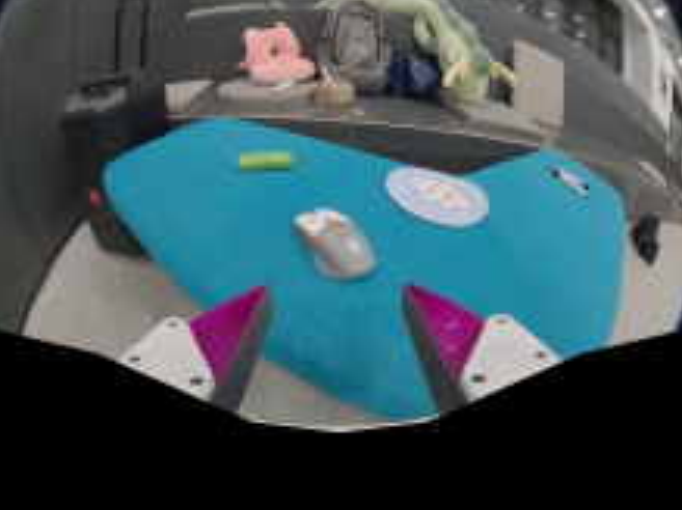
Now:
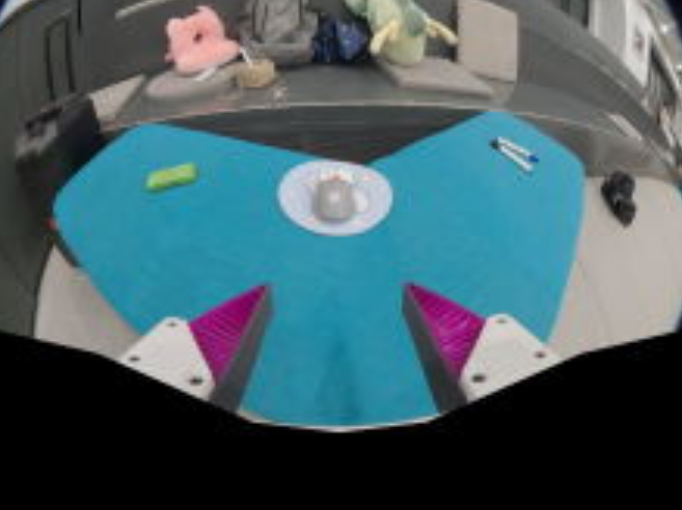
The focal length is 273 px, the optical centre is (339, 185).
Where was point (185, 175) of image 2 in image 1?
[283, 161]
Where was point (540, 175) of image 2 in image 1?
[589, 204]
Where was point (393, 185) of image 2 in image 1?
[484, 193]
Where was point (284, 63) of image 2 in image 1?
[359, 89]
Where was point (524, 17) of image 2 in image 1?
[568, 64]
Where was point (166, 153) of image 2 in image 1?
[253, 144]
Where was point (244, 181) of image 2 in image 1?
[346, 175]
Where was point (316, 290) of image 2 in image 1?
[438, 270]
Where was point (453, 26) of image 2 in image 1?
[511, 69]
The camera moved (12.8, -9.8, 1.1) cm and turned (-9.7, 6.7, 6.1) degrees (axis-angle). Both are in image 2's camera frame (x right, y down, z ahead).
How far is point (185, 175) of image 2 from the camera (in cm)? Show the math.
Same point in image 1: (283, 161)
Lens distortion: too large to triangulate
Depth ≈ 47.5 cm
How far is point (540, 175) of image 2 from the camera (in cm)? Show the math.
Same point in image 1: (589, 204)
Lens distortion: too large to triangulate
Depth ≈ 58.0 cm
